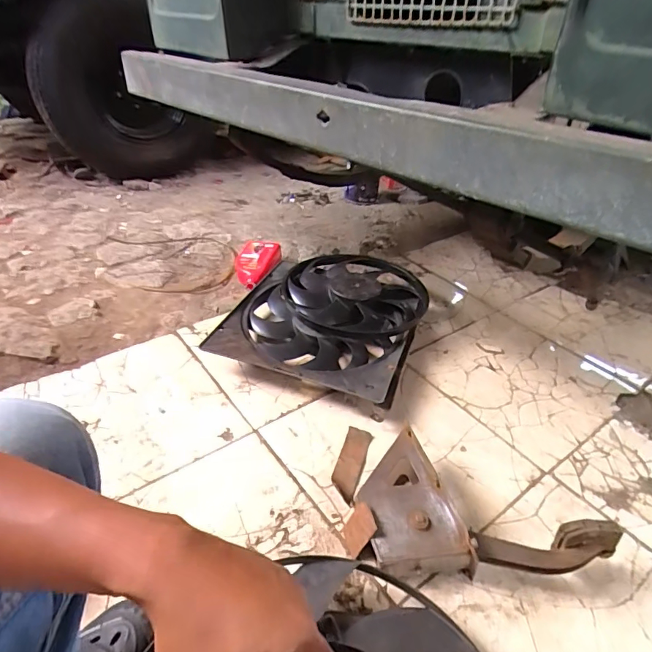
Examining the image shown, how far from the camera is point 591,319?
1208 millimetres

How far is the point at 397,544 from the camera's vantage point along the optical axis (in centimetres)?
66.9

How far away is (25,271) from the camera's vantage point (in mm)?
1211

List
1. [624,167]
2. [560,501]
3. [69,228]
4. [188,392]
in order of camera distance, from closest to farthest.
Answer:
[624,167] < [560,501] < [188,392] < [69,228]

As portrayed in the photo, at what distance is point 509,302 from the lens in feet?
4.194

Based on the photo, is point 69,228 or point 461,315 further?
point 69,228

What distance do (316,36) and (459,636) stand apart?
1027 millimetres

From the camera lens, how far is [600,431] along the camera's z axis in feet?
3.014

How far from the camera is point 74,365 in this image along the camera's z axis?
97.9cm

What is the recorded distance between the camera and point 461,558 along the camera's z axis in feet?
2.151

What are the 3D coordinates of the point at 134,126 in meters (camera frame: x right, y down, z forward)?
(-0.691, -0.720, 1.627)

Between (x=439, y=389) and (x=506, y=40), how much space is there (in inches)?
26.15

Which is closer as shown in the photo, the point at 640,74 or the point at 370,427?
the point at 640,74

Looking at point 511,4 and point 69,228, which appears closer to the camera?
point 511,4

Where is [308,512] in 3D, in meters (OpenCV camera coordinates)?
(-0.029, 0.316, 0.764)

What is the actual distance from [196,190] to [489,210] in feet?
4.528

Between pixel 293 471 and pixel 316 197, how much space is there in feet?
4.112

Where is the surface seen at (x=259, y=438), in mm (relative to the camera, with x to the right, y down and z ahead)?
(-130, 219, 877)

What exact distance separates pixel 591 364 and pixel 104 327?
1.162m

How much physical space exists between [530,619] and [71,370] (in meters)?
0.954

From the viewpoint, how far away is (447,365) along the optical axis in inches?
42.58

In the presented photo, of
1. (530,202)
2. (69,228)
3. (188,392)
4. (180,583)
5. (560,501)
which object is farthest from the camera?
(69,228)

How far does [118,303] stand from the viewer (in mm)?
1168
